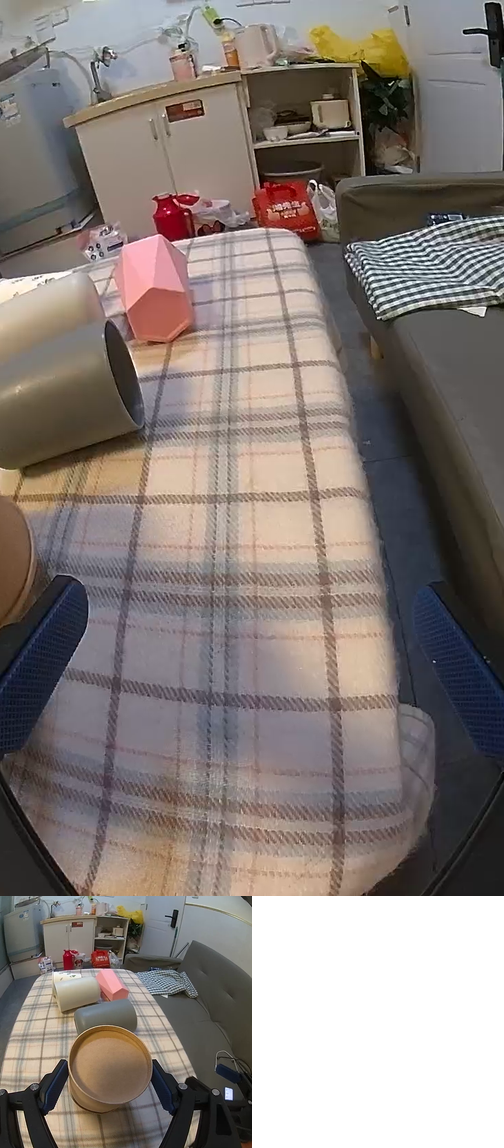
From the look of it, the surface at <31, 950> is 112.9 cm from the camera.
From the look of it, the paper cup located at <110, 1070> is 10.5 cm from the camera.
From the look of it, the surface at <97, 1059> is 10.9 cm from the camera.
